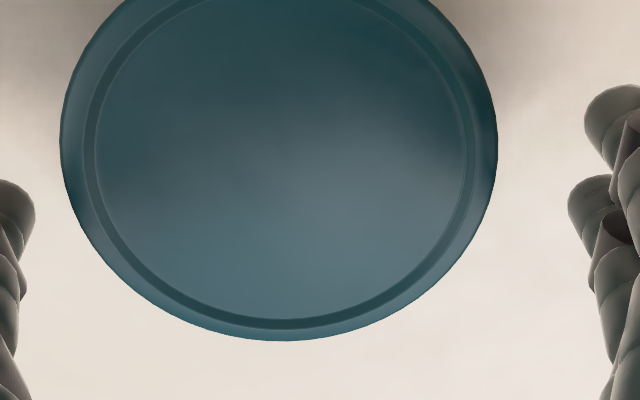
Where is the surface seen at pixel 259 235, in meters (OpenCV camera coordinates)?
(-0.014, 0.008, 0.123)

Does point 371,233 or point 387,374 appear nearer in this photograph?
point 371,233

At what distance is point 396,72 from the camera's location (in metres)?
0.105

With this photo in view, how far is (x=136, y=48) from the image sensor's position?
0.100 meters

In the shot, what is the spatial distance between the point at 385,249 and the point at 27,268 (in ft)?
0.450

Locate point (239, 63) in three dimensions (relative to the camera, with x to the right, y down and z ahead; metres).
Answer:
(-0.016, -0.027, 0.103)

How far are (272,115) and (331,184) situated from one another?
0.067 feet

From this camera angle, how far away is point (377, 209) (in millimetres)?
121

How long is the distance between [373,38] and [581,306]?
16.2cm

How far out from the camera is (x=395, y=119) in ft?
0.361

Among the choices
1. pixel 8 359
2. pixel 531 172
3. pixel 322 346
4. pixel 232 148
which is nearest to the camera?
pixel 8 359

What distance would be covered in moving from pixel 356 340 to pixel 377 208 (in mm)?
109

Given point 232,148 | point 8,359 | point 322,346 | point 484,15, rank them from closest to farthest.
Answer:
point 8,359 < point 232,148 < point 484,15 < point 322,346

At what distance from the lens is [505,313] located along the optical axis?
0.211 meters

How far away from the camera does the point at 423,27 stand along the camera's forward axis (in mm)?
99

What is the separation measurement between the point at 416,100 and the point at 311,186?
0.029m

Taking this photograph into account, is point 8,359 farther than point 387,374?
No

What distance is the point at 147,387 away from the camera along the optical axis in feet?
0.730

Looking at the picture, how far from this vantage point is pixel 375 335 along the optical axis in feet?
0.701

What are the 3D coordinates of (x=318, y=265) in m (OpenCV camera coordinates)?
(0.000, 0.016, 0.128)

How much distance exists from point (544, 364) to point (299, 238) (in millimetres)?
157

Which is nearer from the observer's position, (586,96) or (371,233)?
(371,233)

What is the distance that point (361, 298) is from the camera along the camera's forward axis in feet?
0.439
